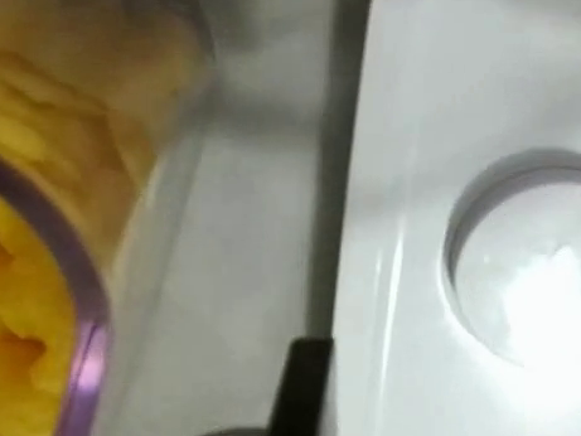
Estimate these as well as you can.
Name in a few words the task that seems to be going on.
Possibly handling food or containers
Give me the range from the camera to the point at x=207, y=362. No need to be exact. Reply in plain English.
I'd estimate 287 millimeters.
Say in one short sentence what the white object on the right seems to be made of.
It seems to be made of glossy white plastic.
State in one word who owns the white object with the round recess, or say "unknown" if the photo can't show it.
Unknown
